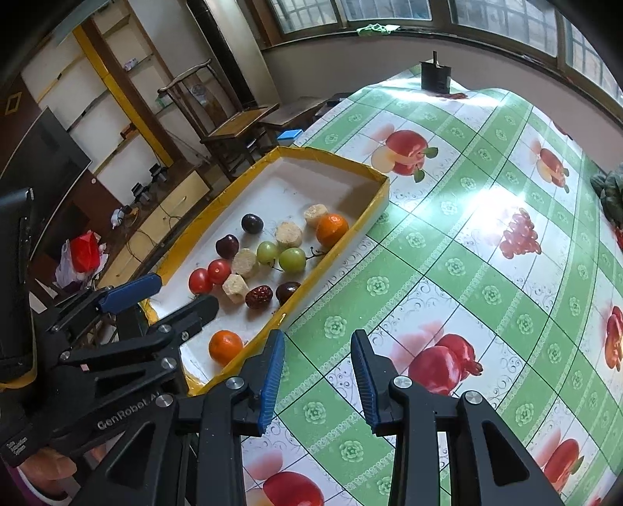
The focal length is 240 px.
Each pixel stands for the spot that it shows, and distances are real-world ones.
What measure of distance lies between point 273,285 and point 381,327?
0.121 meters

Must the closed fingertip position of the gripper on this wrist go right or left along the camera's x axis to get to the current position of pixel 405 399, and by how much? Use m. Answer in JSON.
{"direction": "right", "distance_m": 0.029}

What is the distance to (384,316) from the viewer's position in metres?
0.214

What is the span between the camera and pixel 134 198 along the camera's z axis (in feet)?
4.797

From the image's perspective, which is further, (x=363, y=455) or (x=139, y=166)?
(x=139, y=166)

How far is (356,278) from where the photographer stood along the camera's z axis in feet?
0.790

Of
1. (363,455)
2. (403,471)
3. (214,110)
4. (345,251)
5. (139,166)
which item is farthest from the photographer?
(139,166)

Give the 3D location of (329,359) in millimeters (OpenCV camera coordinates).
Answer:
(14, 75, 209)

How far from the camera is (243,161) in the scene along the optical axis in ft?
5.584

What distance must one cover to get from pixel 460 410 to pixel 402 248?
7.92 inches

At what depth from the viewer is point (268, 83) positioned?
136.7cm

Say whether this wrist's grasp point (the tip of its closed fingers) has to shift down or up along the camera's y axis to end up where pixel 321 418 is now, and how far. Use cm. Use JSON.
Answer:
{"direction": "down", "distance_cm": 8.8}

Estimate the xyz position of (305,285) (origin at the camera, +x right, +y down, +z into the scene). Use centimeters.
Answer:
(-0.6, 0.8, 20.0)

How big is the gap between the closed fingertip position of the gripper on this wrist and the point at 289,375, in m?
0.102

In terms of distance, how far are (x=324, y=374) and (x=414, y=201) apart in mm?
220

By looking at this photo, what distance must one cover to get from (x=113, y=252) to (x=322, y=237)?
1.831m

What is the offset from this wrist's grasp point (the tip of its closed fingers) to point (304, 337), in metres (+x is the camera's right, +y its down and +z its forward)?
(-0.009, 0.022, 0.096)

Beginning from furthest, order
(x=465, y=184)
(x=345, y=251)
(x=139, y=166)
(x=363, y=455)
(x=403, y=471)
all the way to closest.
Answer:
(x=139, y=166)
(x=465, y=184)
(x=345, y=251)
(x=363, y=455)
(x=403, y=471)

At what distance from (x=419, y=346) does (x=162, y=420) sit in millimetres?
197

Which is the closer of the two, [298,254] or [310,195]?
[298,254]

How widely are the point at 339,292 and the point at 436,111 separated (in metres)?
0.318

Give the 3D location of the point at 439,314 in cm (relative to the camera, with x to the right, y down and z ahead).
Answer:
(11.6, 3.5, 19.9)

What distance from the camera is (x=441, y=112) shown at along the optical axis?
10.49 inches

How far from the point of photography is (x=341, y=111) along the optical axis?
33.0 cm

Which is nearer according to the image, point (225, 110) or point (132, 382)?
point (132, 382)

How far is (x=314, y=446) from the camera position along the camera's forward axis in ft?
0.567

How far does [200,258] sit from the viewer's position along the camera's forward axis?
1.002 feet
